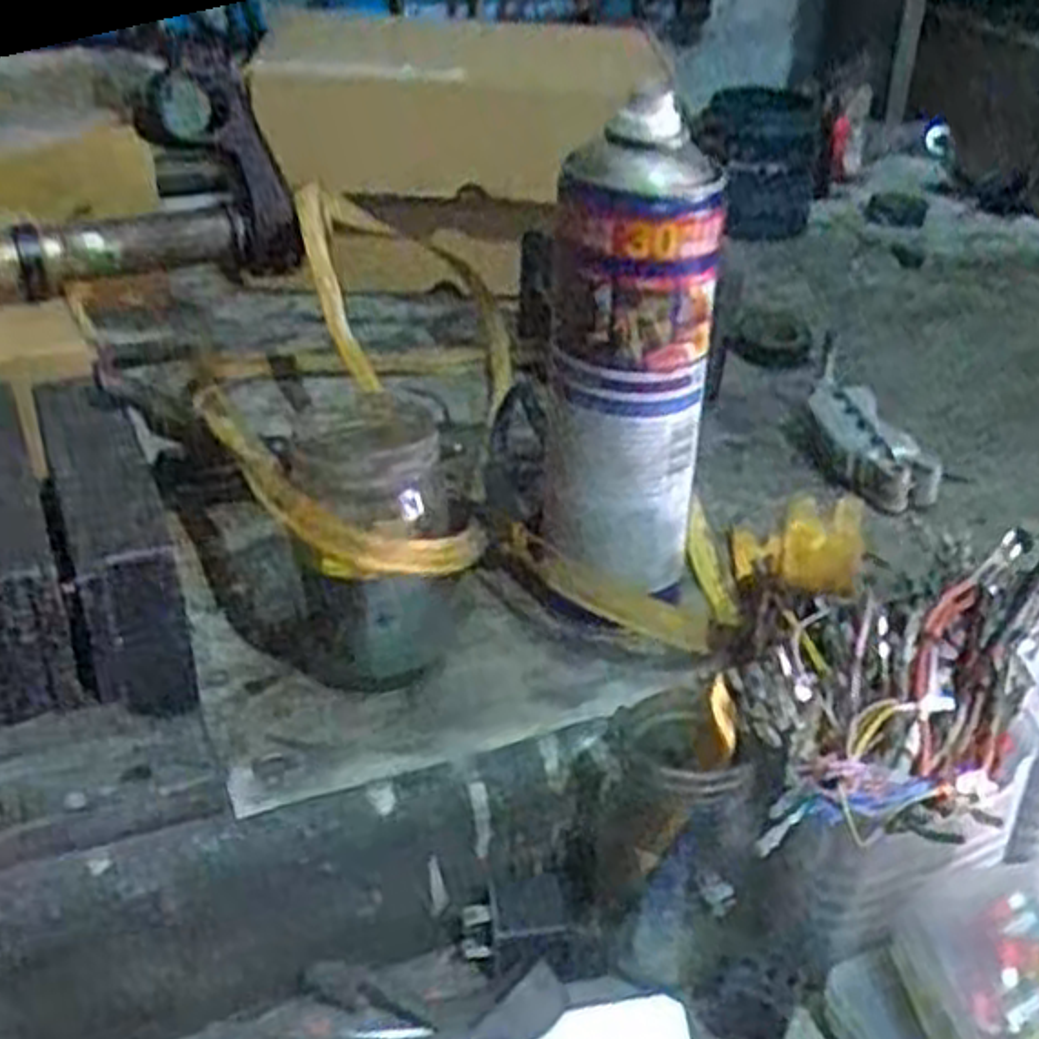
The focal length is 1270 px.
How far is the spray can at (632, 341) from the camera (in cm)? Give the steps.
Edge pixels: (658, 83), (596, 573)
Physical size ≈ 20.1 cm
Size in the image = √((658 − 596)² + (573 − 83)²) = 494 px
Depth = focal length × physical size ÷ size in the image = 1270 × 20.1 ÷ 494 = 51.7 cm
